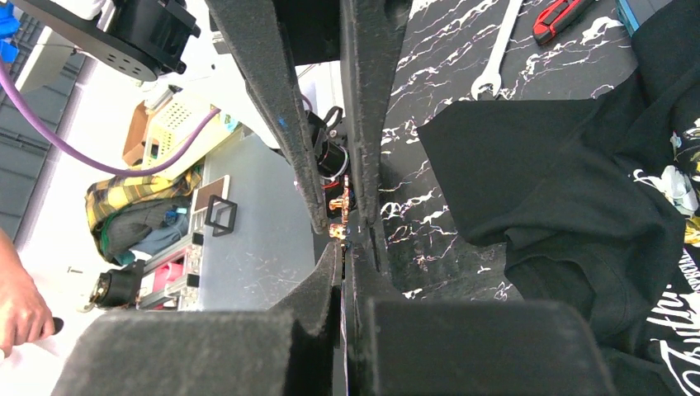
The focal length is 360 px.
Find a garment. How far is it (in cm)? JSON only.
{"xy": [543, 164], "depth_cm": 42.1}
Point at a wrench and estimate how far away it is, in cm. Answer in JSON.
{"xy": [489, 78], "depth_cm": 50.8}
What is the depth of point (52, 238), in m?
1.839
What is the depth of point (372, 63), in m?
0.111
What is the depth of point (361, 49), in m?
0.108
